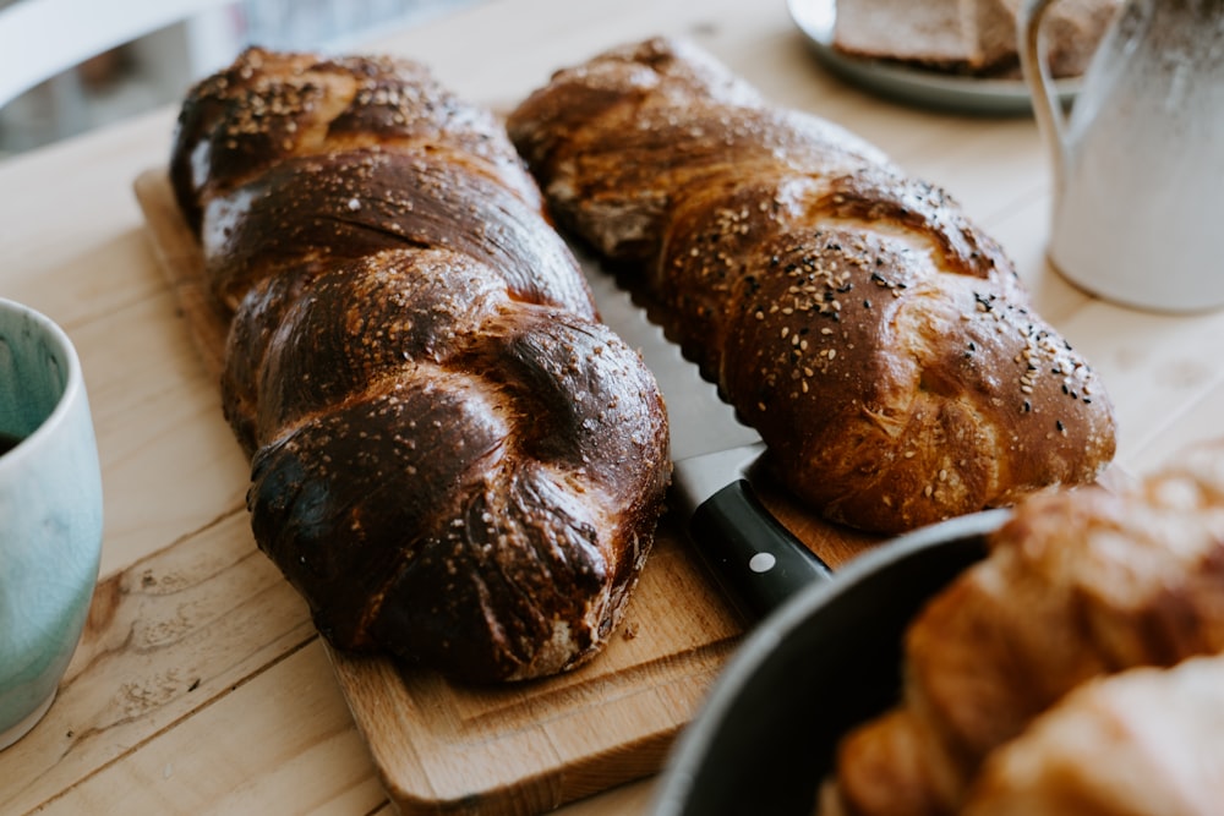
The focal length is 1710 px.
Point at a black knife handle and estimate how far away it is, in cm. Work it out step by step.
Pixel: (752, 549)
Opposite edges: (703, 502), (794, 592)
Size in the image = √((794 - 703)² + (592 - 502)²) = 128 px
Physical size ≈ 4.4 cm
Depth = focal length · physical size / size in the image = 1710 · 4.4 / 128 = 58.8 cm
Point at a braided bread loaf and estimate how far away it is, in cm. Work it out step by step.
Pixel: (416, 367)
Opposite edges: (269, 54), (558, 671)
Size in the image = √((558 - 269)² + (671 - 54)²) = 681 px
Physical size ≈ 23.3 cm
Depth = focal length · physical size / size in the image = 1710 · 23.3 / 681 = 58.5 cm
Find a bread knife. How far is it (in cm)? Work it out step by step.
Pixel: (714, 470)
Opposite edges: (579, 255), (780, 602)
Size in the image = √((780 - 579)² + (602 - 255)²) = 401 px
Physical size ≈ 14.2 cm
Depth = focal length · physical size / size in the image = 1710 · 14.2 / 401 = 60.6 cm
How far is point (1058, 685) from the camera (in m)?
0.374
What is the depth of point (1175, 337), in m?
0.749
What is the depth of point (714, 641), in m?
0.576
